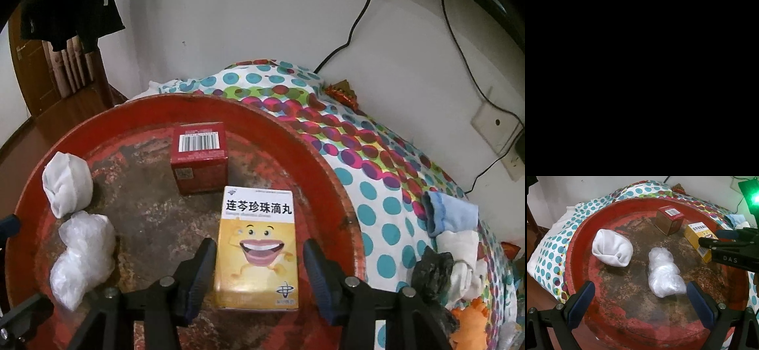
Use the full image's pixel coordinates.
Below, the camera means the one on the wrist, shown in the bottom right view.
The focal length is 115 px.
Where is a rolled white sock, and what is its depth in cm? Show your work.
Position in the image: (612, 250)
Edges: (593, 240), (631, 257)
Span in the image = sqrt((631 - 593)**2 + (257 - 240)**2) = 42 px
True span ~ 5.7 cm
Distance from the camera = focal length * true span / span in the image = 115 * 5.7 / 42 = 15.6 cm
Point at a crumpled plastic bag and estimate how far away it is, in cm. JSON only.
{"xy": [665, 274], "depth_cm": 13.7}
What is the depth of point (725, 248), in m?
0.120
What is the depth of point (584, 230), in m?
0.184
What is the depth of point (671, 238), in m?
0.236
